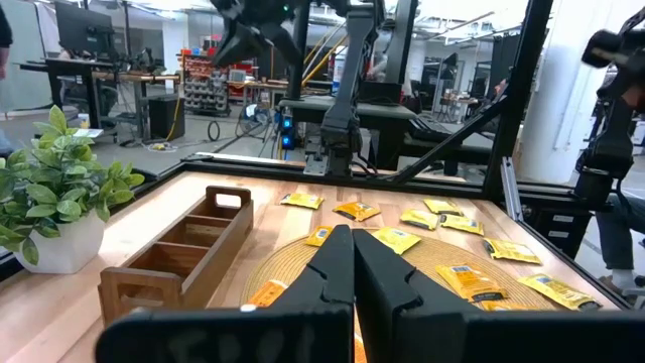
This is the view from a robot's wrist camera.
For the fingertips to be even with the wooden box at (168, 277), the arm must advance 153 mm.
Aligning the claw with the wooden box in the gripper's frame takes 154 mm to the left and 126 mm down.
